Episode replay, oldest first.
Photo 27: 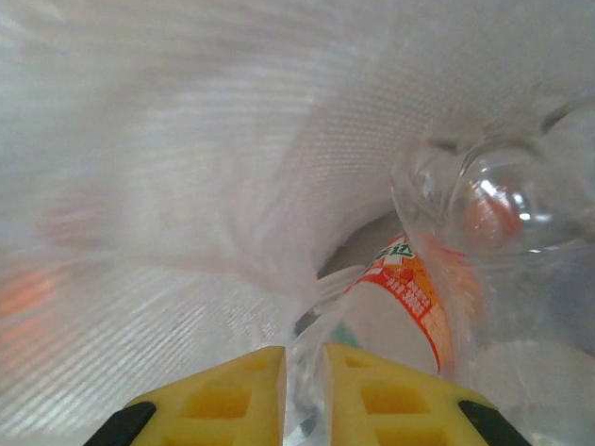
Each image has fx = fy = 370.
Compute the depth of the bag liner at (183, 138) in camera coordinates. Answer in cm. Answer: 30.8
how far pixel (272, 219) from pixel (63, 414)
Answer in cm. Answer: 23.7
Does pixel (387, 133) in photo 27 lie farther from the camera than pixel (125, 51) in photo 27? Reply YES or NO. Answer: NO
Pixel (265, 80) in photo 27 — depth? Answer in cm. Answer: 29.5
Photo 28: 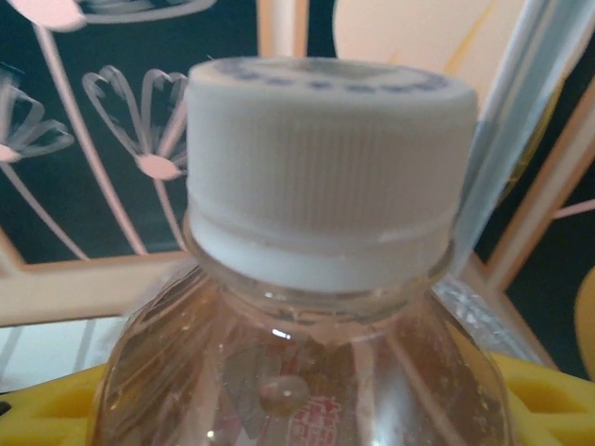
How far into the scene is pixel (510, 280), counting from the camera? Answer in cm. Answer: 46.2
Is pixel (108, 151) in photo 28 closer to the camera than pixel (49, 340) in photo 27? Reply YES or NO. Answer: NO
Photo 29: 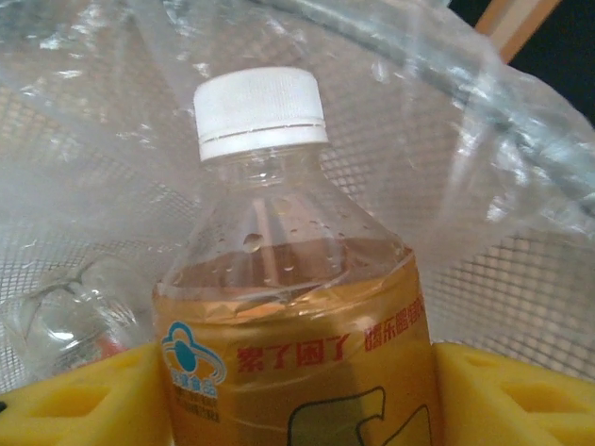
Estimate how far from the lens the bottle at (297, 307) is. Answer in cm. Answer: 6.3
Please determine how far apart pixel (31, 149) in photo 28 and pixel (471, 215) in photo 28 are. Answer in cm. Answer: 51.7
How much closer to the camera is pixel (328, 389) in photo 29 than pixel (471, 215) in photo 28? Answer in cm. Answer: 43.2
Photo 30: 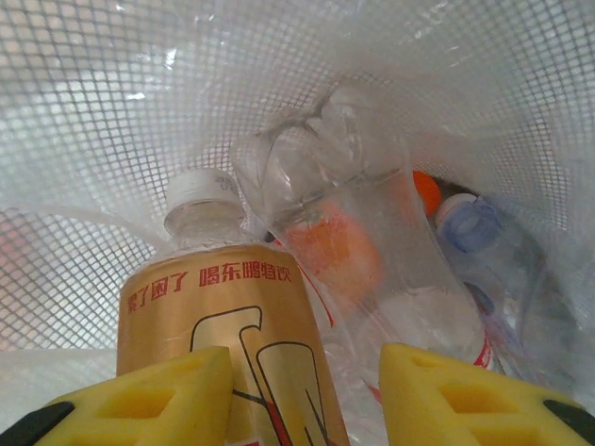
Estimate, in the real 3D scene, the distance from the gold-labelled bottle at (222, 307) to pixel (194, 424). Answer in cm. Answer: 3.5
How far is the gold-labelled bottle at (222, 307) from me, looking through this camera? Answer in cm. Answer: 9.6
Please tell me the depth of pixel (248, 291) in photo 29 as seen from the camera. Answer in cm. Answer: 6.7
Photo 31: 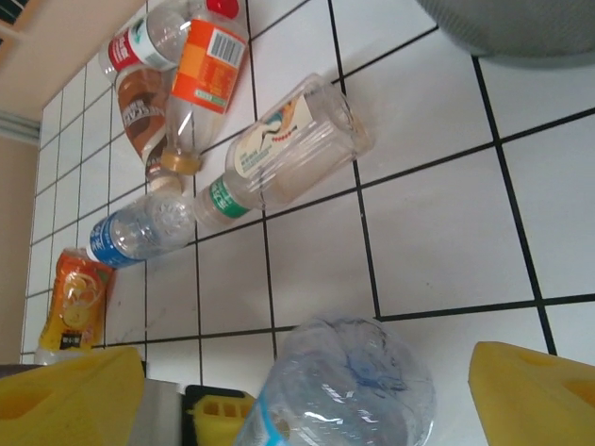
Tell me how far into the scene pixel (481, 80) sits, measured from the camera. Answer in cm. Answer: 24.6
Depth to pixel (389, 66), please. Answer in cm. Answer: 29.1
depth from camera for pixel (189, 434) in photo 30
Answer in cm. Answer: 6.1
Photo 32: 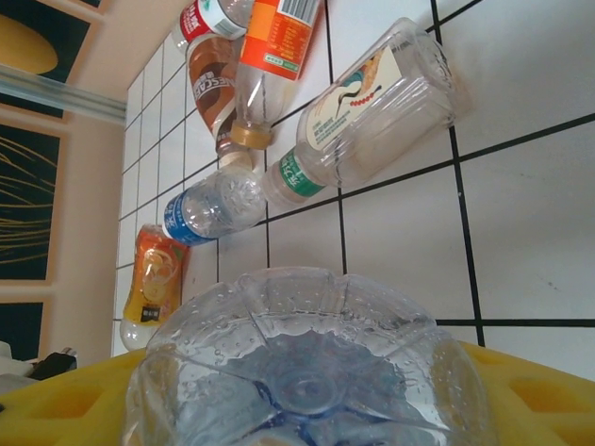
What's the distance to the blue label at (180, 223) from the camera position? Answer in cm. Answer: 39.6
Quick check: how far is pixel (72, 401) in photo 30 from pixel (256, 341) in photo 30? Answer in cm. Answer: 4.2
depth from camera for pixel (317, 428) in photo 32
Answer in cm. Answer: 6.3
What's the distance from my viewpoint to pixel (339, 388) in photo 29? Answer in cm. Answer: 6.4
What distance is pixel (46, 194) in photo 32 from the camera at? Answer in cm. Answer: 76.1
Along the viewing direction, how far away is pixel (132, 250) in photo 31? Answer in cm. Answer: 39.2
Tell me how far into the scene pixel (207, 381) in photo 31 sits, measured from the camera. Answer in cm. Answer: 36.0
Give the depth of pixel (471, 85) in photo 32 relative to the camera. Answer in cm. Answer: 23.4
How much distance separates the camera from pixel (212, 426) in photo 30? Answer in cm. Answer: 7.5
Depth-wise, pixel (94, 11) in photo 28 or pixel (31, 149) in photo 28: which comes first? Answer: pixel (94, 11) in photo 28
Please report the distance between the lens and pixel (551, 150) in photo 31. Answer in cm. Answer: 21.6
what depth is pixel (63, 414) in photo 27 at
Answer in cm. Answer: 30.0
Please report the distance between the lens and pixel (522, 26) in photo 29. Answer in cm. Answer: 25.0
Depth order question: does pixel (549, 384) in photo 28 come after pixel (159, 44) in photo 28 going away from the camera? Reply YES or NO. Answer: NO
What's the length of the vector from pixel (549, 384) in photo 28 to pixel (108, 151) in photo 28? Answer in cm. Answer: 41.1
